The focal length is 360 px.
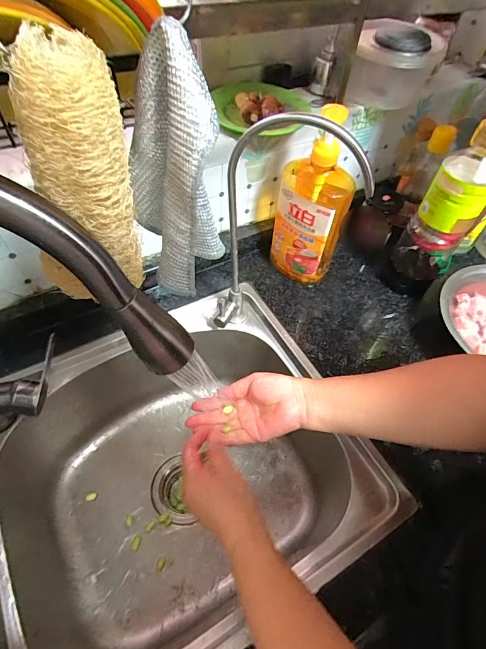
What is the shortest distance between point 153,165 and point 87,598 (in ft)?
1.879

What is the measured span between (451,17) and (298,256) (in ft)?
1.423

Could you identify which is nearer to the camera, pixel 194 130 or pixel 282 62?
pixel 194 130

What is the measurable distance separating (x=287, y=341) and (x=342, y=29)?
0.430 metres

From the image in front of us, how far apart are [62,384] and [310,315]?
38.1 cm

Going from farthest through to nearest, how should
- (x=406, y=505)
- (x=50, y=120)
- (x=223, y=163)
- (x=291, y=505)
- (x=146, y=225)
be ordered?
(x=291, y=505) > (x=223, y=163) > (x=406, y=505) > (x=146, y=225) > (x=50, y=120)

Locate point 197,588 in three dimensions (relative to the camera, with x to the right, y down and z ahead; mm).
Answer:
(-66, 384, 528)

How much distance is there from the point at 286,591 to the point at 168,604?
304 mm

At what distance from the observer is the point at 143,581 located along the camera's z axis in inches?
20.89

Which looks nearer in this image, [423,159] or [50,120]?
[50,120]

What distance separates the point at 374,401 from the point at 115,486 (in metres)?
0.455

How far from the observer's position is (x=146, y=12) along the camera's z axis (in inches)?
10.75

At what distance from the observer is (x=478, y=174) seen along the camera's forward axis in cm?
49.0

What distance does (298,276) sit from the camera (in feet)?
2.013

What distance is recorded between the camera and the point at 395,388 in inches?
14.52

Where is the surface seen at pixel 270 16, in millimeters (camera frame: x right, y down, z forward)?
(32, -360, 425)

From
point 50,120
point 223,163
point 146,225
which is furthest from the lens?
point 223,163

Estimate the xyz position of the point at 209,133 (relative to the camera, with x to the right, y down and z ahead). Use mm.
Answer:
(-21, -116, 221)

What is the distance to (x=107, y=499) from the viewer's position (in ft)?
1.933

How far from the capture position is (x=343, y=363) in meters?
0.537

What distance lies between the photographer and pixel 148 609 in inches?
20.03

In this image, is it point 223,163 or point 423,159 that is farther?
point 423,159

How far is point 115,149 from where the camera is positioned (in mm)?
216
